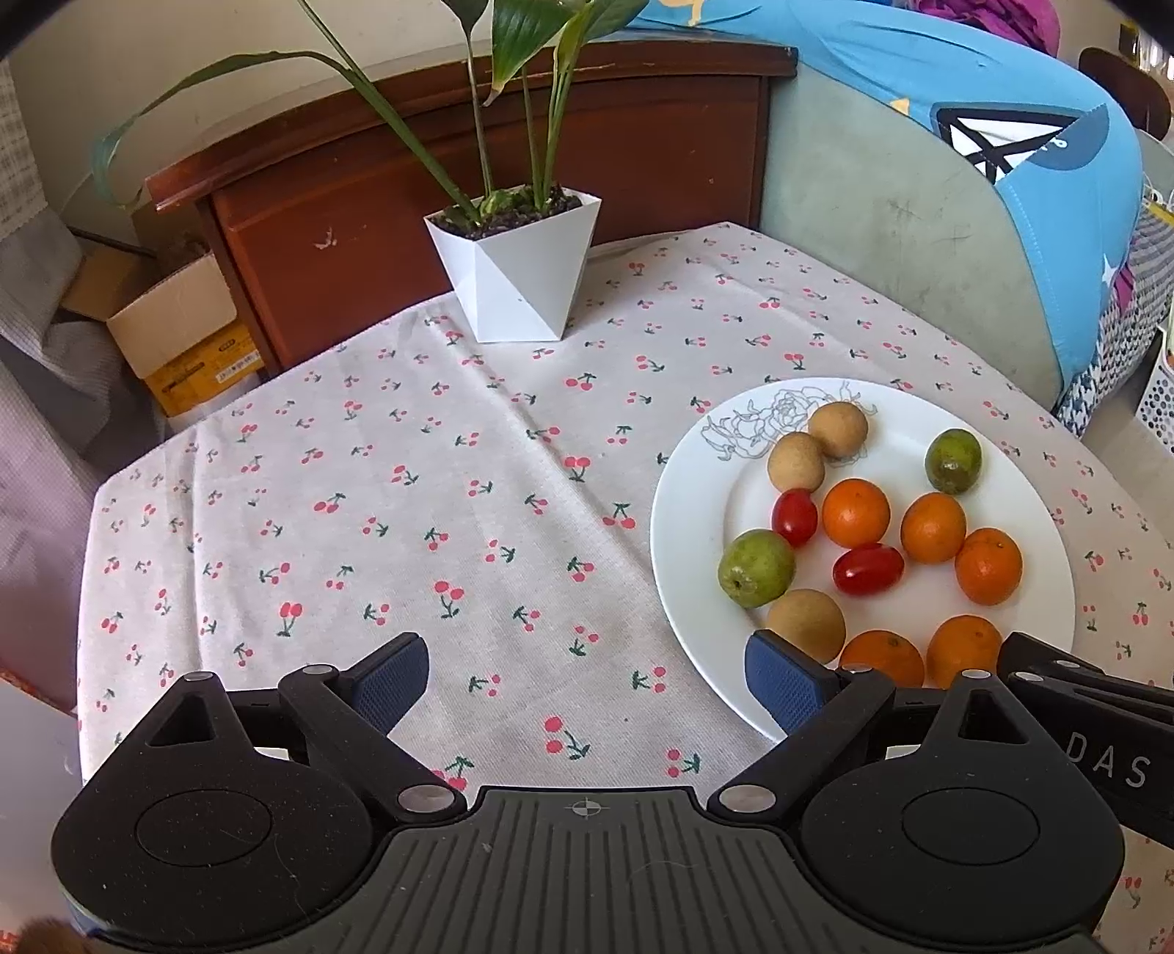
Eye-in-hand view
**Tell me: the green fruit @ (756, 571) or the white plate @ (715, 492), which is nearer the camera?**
The green fruit

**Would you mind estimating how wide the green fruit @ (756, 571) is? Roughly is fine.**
3 centimetres

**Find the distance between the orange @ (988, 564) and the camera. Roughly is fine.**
18 centimetres

